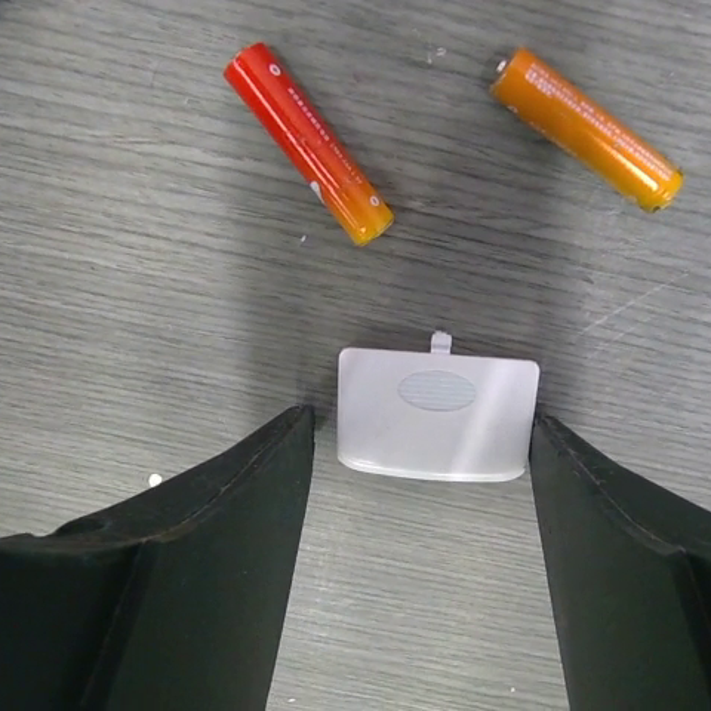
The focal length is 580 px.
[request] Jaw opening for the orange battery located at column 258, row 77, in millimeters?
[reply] 10 mm
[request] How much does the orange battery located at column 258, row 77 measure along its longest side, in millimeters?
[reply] 42 mm
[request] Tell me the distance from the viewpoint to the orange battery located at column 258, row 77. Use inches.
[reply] 4.3 in
